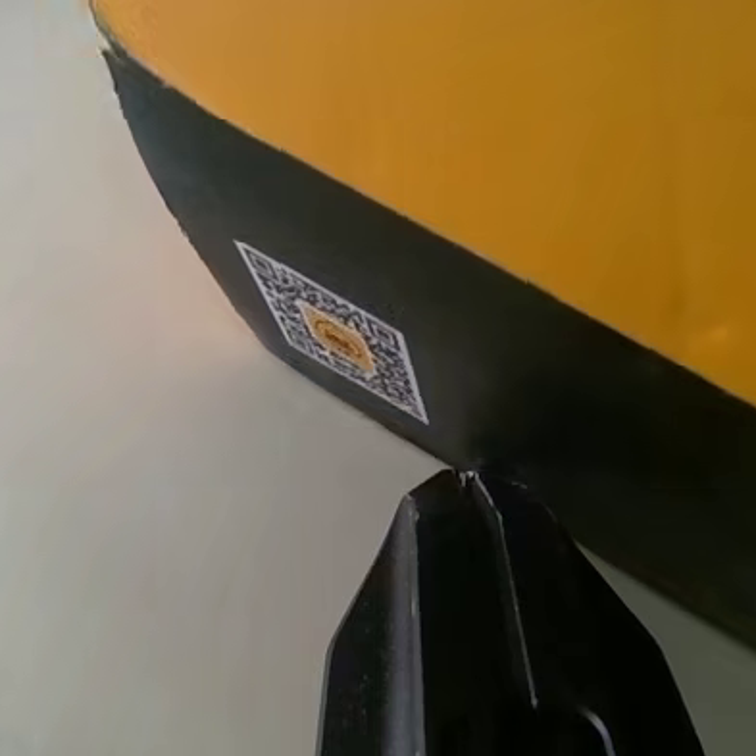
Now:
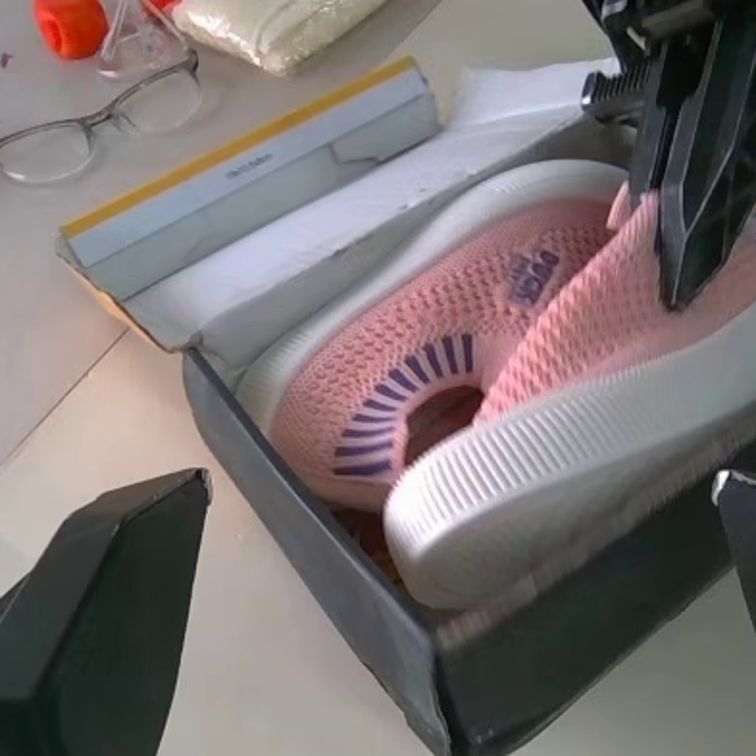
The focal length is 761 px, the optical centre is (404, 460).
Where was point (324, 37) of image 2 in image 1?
out of view
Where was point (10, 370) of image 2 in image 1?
out of view
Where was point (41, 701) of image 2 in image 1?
on the gripper
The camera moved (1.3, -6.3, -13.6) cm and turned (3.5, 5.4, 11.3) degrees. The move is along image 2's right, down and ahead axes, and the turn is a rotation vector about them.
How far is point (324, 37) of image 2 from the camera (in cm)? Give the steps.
Match in image 1: out of view, so can't triangulate
Depth by eye ≈ 37.6 cm
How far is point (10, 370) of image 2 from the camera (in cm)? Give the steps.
Match in image 1: out of view, so can't triangulate
Depth by eye ≈ 28.7 cm
